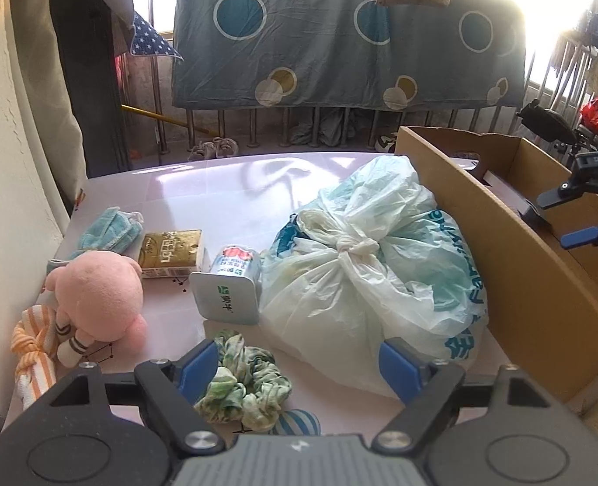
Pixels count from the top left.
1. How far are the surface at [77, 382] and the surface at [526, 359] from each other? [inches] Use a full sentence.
A string stretched from the surface at [77, 382] to the surface at [526, 359] would measure 13.1 in.
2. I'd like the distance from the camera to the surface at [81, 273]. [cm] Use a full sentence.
The depth of the surface at [81, 273] is 25.1 cm.
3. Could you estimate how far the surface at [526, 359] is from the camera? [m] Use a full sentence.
The depth of the surface at [526, 359] is 0.239 m.
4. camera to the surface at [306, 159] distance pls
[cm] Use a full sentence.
Along the camera's viewing axis, the surface at [306, 159] is 53.5 cm out.
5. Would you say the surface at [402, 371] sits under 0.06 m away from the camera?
no
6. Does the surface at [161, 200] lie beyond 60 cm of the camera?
no
